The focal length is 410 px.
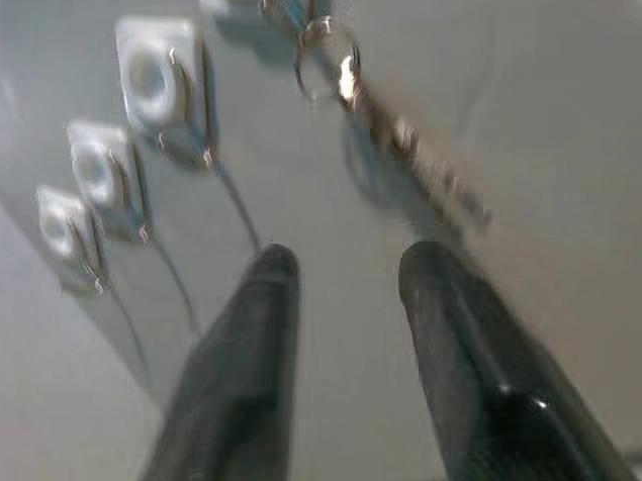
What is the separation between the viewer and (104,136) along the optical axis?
17.9cm

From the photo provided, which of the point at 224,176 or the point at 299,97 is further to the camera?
the point at 224,176

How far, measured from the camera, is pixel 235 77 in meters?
0.138

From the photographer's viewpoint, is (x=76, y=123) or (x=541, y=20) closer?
(x=541, y=20)

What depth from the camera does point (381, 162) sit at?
12.5 centimetres

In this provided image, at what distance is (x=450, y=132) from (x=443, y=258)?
4.2 cm

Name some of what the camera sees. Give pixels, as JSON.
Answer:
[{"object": "ring", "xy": [325, 57]}]

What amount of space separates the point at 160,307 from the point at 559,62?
203 mm

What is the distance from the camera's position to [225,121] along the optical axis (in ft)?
0.491

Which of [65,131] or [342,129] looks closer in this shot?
[342,129]

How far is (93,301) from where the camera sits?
0.243m

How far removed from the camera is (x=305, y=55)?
122 millimetres

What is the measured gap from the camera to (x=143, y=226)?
196mm

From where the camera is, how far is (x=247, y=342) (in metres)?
0.063

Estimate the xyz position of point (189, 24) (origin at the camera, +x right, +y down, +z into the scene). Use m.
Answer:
(-0.044, -0.072, 0.136)

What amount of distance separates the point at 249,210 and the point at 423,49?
0.088 metres

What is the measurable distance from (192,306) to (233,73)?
0.118 metres

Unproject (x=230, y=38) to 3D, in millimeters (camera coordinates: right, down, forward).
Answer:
(-29, -65, 131)
